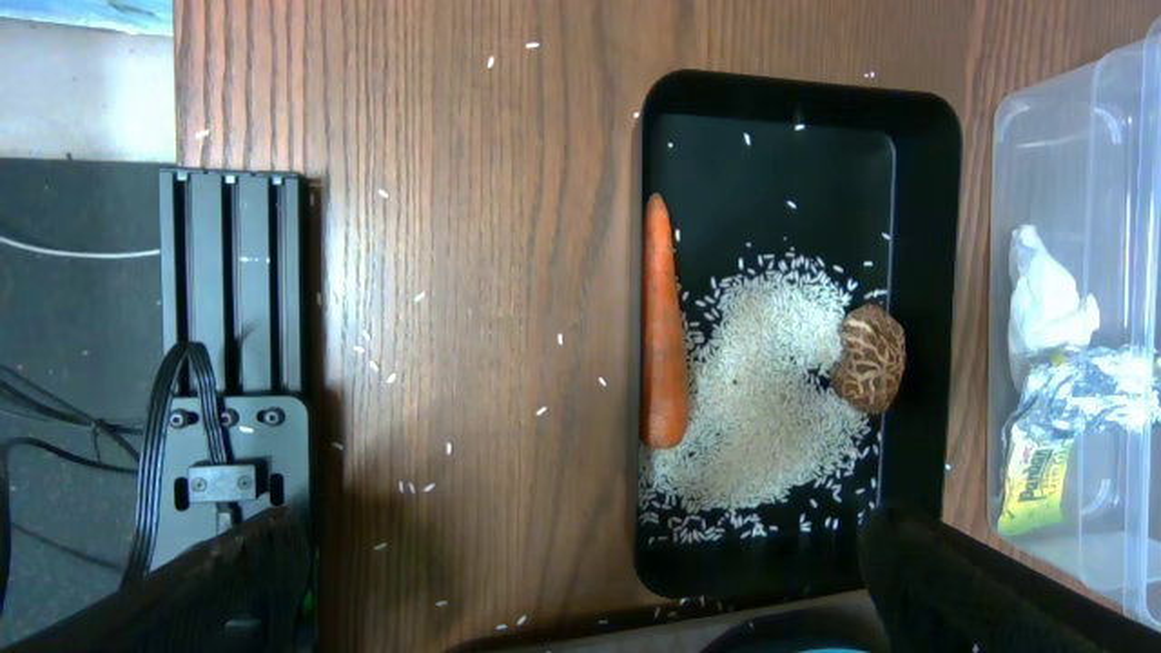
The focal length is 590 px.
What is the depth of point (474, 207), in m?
0.309
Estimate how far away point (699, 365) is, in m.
0.338
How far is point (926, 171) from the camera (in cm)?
33.9
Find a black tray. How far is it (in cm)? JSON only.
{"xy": [864, 165], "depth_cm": 35.3}
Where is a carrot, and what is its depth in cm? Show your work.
Location: (666, 378)
Edge pixels: (664, 447), (667, 213)
Apparent size = √((667 - 664)² + (447 - 213)²) = 234 px
Real size ≈ 12.5 cm
Distance from the camera = focal length × real size / apparent size = 590 × 12.5 / 234 = 31.5 cm
